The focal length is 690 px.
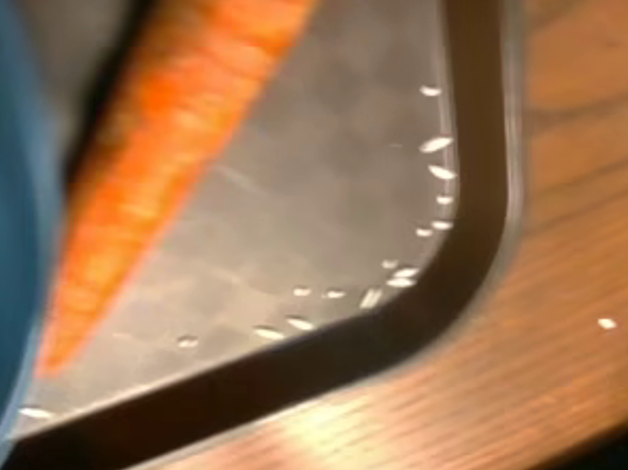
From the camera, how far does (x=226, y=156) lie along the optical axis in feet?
0.555

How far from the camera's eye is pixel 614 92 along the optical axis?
201 millimetres

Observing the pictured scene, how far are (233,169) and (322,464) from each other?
10.8 cm

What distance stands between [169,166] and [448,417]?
142mm

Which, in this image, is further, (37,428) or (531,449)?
(531,449)

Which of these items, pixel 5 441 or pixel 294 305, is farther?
pixel 294 305

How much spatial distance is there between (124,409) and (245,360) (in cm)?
3.5

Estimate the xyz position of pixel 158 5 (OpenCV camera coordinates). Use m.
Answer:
(-0.029, -0.043, 0.135)

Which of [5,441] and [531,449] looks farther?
[531,449]

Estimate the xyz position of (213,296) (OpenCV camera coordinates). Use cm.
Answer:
(-2.6, 1.6, 18.4)

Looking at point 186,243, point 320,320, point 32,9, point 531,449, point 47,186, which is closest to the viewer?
point 47,186

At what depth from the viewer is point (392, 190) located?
0.614 ft

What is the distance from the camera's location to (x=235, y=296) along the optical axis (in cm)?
18.6

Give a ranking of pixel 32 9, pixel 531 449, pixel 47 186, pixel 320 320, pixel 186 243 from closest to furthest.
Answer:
pixel 47 186 → pixel 32 9 → pixel 186 243 → pixel 320 320 → pixel 531 449

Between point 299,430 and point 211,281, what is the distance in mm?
64

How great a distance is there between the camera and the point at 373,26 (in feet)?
0.549

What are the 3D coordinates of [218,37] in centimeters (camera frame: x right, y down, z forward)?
(-1.7, -3.6, 13.2)

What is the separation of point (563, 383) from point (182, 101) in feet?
0.594

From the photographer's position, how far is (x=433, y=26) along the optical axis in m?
0.172

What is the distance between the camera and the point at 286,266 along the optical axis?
187 mm

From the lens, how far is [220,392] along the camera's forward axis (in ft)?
0.624

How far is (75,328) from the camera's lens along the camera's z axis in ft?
0.521

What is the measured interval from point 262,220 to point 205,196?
0.63 inches
